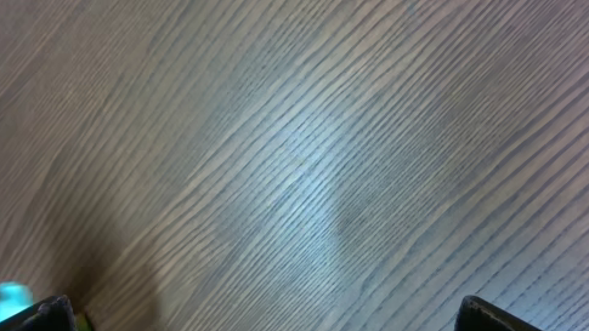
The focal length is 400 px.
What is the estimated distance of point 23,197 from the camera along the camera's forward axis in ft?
1.252

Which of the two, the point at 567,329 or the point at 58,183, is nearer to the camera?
the point at 567,329

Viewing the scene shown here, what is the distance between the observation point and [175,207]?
34.6cm

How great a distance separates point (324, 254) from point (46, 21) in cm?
36.0

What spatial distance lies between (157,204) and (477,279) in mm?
269

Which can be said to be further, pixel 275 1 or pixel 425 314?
pixel 275 1

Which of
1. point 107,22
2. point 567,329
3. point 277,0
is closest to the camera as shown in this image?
point 567,329

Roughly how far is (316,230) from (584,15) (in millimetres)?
243

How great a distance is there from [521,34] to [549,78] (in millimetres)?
37

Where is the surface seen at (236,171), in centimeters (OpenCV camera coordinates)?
(-5.1, 0.5, 33.6)

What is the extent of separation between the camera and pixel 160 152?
35.1 centimetres

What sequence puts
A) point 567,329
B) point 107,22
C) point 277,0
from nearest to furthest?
point 567,329 → point 277,0 → point 107,22

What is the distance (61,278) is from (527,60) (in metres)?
0.445

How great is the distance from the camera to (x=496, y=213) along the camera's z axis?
296mm

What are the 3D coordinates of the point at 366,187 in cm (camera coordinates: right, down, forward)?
(5.5, 1.7, 31.4)

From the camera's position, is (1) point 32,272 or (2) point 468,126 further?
(1) point 32,272

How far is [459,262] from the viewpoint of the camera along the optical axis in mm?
299

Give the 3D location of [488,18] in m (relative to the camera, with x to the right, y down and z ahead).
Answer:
(0.141, -0.107, 0.301)

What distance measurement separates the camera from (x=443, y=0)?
0.308 meters

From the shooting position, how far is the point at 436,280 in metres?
0.301

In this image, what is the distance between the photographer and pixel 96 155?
0.365 m

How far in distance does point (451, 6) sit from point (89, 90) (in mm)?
327

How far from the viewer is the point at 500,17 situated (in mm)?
300
